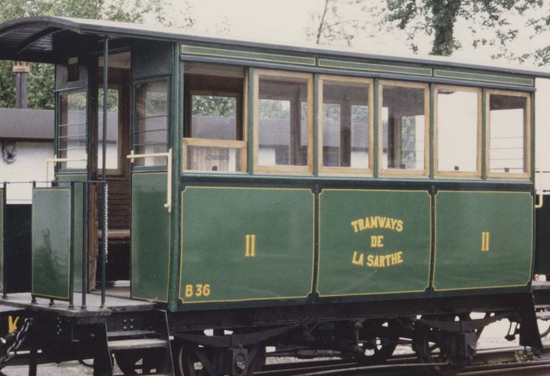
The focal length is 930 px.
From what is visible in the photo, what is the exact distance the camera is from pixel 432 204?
892 cm

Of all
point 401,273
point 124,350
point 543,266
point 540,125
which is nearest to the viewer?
point 124,350

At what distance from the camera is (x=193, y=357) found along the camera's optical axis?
7.98 m

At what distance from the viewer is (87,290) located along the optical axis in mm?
8104

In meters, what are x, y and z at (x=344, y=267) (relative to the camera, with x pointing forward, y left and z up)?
(8.30, -0.62, -0.71)

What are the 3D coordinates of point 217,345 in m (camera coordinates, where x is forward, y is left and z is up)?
(7.78, 0.48, -1.32)

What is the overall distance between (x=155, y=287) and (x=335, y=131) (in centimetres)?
213

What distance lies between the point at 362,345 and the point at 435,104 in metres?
2.51

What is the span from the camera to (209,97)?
26.2 feet

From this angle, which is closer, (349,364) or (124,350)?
(124,350)

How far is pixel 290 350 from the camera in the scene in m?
8.54

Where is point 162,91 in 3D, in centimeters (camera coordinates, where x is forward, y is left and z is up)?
(768, 93, 79)

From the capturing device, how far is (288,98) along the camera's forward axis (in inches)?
317

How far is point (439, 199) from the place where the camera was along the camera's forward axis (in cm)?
896

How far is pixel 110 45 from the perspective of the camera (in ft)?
27.4

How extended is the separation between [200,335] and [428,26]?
16.1 meters

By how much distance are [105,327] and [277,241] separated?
1.62 m

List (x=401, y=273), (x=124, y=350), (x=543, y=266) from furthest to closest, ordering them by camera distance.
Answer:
(x=543, y=266), (x=401, y=273), (x=124, y=350)

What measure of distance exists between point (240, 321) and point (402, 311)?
6.10 ft

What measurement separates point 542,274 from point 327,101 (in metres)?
4.23

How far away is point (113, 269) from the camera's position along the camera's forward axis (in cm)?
873

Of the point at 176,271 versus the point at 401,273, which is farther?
the point at 401,273

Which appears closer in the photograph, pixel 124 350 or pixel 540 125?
pixel 124 350
